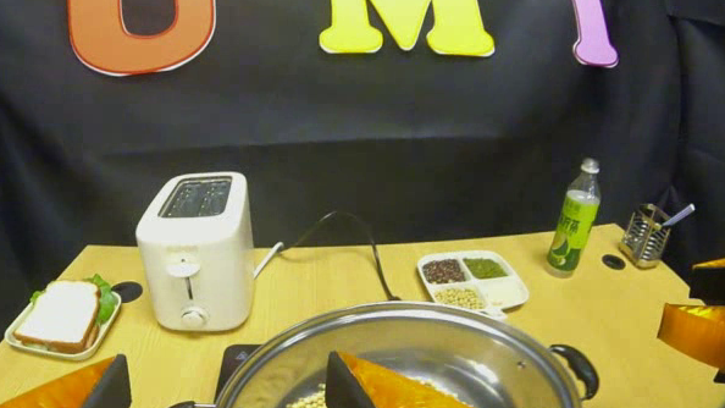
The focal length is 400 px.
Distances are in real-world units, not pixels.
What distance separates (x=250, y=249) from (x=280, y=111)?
0.874ft

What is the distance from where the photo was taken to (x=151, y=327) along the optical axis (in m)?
0.421

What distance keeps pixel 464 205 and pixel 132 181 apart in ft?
2.080

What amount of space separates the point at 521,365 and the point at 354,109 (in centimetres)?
51.7

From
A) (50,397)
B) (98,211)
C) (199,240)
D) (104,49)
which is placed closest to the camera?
(50,397)

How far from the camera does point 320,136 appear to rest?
25.89 inches

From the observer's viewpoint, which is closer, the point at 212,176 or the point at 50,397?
the point at 50,397

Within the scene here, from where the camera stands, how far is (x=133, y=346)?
1.252 feet

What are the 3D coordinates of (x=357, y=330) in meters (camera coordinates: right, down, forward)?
(0.001, 0.119, 0.315)

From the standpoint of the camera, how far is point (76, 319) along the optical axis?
1.158 feet

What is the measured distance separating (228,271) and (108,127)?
386 mm

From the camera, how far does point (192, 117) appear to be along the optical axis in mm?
584

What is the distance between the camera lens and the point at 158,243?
0.369m

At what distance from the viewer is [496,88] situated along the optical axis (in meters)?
0.693

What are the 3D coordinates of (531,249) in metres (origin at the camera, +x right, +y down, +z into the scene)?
(0.327, 0.094, 0.687)

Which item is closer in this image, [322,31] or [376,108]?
[322,31]

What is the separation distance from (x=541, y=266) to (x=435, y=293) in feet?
0.781

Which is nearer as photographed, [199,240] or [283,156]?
[199,240]

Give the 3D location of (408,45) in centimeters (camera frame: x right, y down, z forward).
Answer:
(9.7, -30.5, 63.1)

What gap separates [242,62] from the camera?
1.887 feet

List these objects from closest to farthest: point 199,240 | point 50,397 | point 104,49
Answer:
point 50,397 → point 199,240 → point 104,49

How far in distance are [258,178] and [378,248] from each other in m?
0.251

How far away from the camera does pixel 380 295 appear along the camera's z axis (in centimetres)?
55.5
